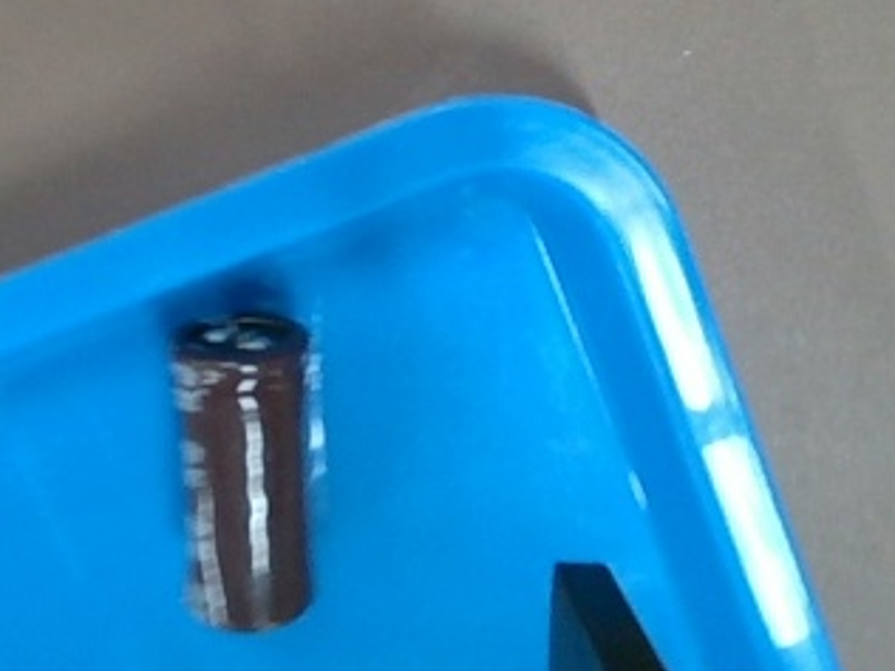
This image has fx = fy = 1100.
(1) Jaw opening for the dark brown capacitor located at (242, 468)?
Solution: Approximately 2.6 centimeters
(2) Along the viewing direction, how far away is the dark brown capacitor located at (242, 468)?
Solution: Approximately 21.9 centimeters
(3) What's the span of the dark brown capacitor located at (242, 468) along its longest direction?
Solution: Approximately 6.5 centimeters
